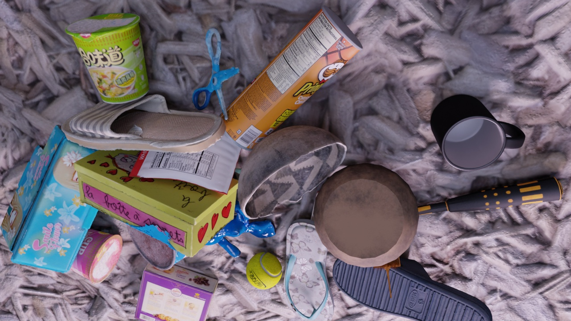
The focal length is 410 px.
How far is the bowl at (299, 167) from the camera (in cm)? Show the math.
Opposite edges: (241, 210), (335, 136)
Actual size across the line of sight ≈ 17.7 cm
Size in pixels = sqrt((335 - 241)^2 + (210 - 136)^2) = 120 px
Depth = focal length * actual size / size in pixels = 410 * 17.7 / 120 = 60.5 cm
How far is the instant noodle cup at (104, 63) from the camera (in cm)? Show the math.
Opposite edges: (103, 14), (115, 103)
Actual size across the line of sight ≈ 13.1 cm
Size in pixels = sqrt((115 - 103)^2 + (103 - 14)^2) = 90 px
Depth = focal length * actual size / size in pixels = 410 * 13.1 / 90 = 59.7 cm
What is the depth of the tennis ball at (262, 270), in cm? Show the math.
Opposite edges: (264, 252), (264, 289)
Actual size across the line of sight ≈ 6.8 cm
Size in pixels = 289 - 252 = 37 px
Depth = focal length * actual size / size in pixels = 410 * 6.8 / 37 = 75.4 cm
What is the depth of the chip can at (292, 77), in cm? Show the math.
Opposite edges: (231, 138), (345, 24)
Actual size across the line of sight ≈ 22.7 cm
Size in pixels = sqrt((345 - 231)^2 + (138 - 24)^2) = 161 px
Depth = focal length * actual size / size in pixels = 410 * 22.7 / 161 = 57.8 cm
